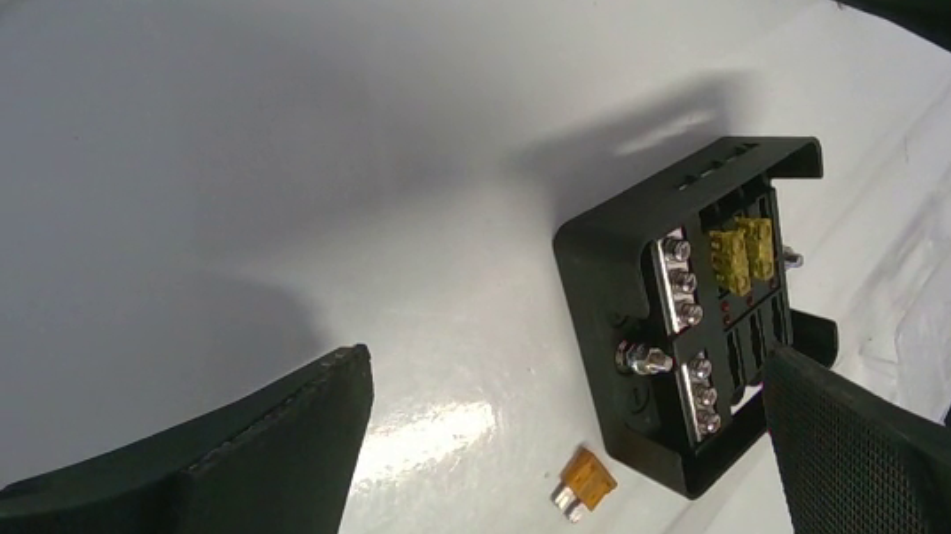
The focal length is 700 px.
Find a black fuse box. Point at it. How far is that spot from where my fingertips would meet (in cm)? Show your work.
Where the fingertips would meet: pixel (536, 354), depth ≈ 15.0 cm
Black fuse box: pixel (675, 267), depth ≈ 19.5 cm
Ahead = object depth - fingertip depth = 19.5 - 15.0 = 4.5 cm
Right of the fingertips ≈ 3.7 cm
Down from the fingertips ≈ -1.9 cm
Total distance = sqrt(ahead^2 + right^2 + down^2) = sqrt(4.5^2 + 3.7^2 + (-1.9)^2) = 6.1 cm
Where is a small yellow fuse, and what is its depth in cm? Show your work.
Location: (588, 481)
Edges: (559, 507), (600, 465)
Size in pixels = sqrt((600 - 559)^2 + (507 - 465)^2) = 59 px
Actual size ≈ 1.8 cm
Distance from the camera = focal length * actual size / size in pixels = 700 * 1.8 / 59 = 21.4 cm
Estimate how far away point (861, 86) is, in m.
0.29
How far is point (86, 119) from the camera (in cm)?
12.0
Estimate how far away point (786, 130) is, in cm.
26.2
